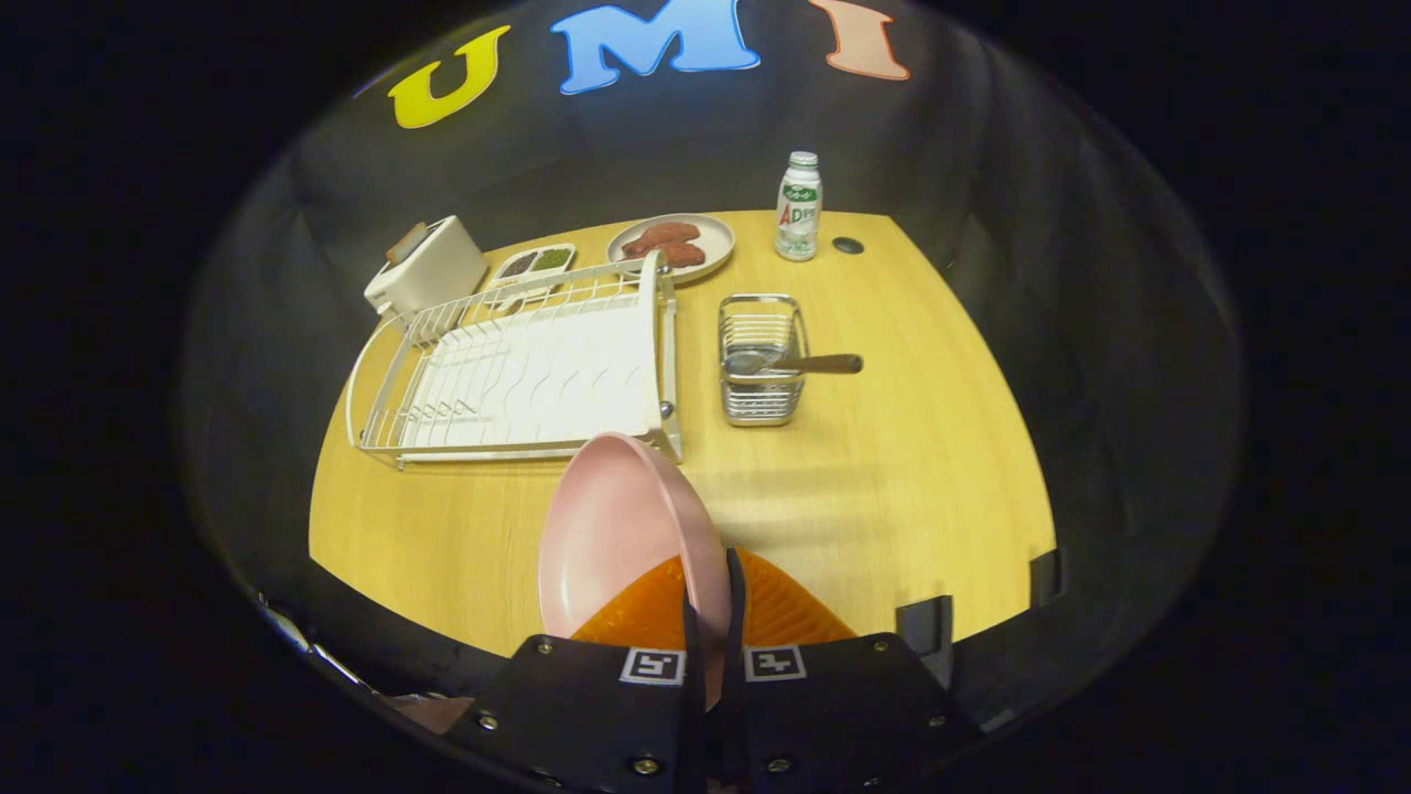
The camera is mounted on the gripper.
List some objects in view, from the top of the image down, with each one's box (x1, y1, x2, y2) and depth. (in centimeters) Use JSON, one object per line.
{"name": "white plastic bottle", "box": [775, 151, 822, 261], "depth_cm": 38.5}
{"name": "round white plate", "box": [606, 213, 735, 285], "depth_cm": 51.3}
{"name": "white dish rack", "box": [345, 251, 681, 469], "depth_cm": 40.2}
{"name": "metal wire basket", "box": [718, 293, 808, 426], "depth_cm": 33.6}
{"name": "spoon with brown handle", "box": [724, 350, 863, 376], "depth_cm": 35.9}

